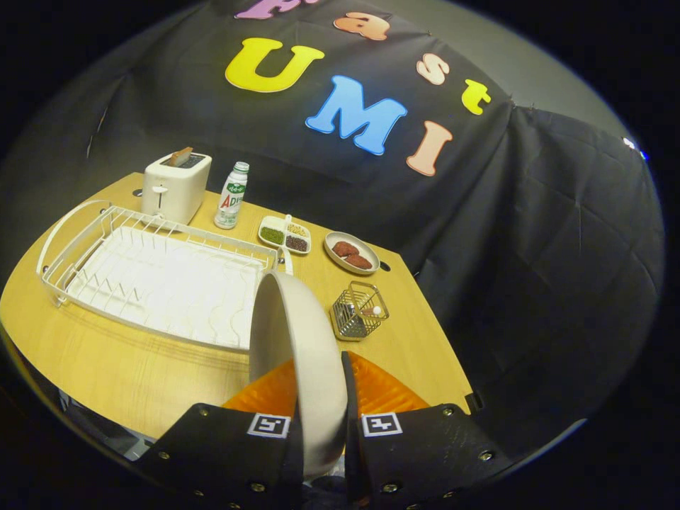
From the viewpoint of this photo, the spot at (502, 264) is 86.6 centimetres away.
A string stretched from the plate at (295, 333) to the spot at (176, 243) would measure 44.2 centimetres.
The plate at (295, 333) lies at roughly 9.8 centimetres from the camera.
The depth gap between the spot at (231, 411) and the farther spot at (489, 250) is 87.7 centimetres.
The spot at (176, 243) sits 39.6 centimetres from the camera.
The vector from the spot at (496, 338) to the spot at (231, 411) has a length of 107.7 centimetres.
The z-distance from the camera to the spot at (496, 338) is 77.9 centimetres.
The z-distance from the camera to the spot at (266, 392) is 8.5 centimetres.
